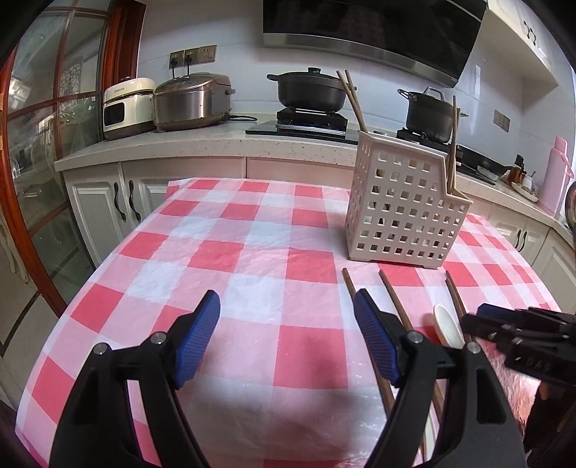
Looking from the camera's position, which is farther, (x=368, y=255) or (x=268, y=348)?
(x=368, y=255)

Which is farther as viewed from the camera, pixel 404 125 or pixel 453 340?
pixel 404 125

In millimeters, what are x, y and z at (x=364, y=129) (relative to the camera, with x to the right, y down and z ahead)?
(95, -132, 239)

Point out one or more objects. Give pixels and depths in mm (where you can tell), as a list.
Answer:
- hood (370, 32)
- steel cooker (190, 100): 562 mm
- checked cloth (251, 252): 264 mm
- pink flask (556, 176)
- counter (202, 143): 431 mm
- white cooker (126, 107): 558 mm

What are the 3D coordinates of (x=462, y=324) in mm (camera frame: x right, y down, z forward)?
(150, 75, 136)

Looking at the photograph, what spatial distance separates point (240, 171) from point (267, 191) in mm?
101

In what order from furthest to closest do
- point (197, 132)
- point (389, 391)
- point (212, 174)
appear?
point (197, 132) > point (212, 174) > point (389, 391)

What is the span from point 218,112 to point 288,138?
1.346 ft

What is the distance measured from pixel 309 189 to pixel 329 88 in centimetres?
35.6

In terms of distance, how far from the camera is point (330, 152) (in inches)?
16.79

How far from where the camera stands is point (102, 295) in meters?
0.175

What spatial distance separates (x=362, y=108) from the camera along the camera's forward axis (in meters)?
0.859

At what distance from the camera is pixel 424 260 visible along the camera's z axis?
0.819ft

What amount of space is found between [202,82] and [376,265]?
0.710 metres

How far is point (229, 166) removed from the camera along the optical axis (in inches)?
18.62

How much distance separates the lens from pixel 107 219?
57.7cm

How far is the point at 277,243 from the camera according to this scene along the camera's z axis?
0.286 metres

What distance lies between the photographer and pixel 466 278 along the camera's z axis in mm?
243
